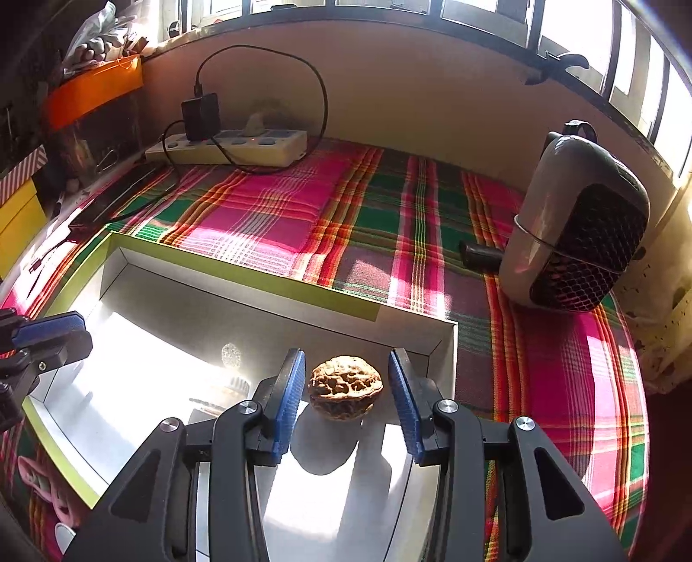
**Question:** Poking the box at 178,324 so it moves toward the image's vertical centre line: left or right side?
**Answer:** left

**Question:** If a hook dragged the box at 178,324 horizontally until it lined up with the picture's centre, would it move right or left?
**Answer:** right

